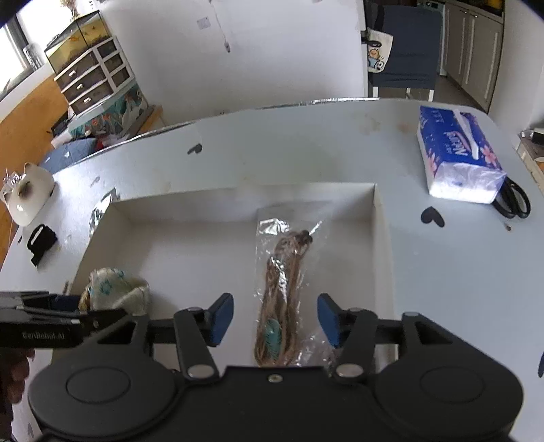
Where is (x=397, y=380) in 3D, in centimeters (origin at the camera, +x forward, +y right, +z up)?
(4.9, 2.9, -3.5)

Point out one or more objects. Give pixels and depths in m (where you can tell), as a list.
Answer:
- box (383, 238): 0.184 m
- table (306, 143): 0.324 m
- black clip (41, 241)
- blue tissue pack (456, 153): 0.193 m
- white cat-shaped holder (29, 194)

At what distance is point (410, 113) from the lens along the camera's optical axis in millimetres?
323

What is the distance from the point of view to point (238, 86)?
3.537 feet

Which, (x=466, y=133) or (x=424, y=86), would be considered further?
(x=424, y=86)

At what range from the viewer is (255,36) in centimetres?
85.2

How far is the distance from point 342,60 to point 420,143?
0.955 m

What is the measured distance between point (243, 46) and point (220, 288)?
1123mm

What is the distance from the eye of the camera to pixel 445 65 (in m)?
1.590

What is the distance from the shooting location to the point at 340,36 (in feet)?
2.687

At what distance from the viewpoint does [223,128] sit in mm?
392

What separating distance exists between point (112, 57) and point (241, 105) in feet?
2.438

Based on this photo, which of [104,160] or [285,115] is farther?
[104,160]

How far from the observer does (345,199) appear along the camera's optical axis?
220mm

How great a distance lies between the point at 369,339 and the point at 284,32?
118.3 cm

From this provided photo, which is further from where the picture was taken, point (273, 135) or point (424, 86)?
point (424, 86)

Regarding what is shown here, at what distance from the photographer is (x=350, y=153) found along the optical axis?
0.979 ft

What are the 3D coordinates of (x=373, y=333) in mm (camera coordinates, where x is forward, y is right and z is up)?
(75, 32, -32)
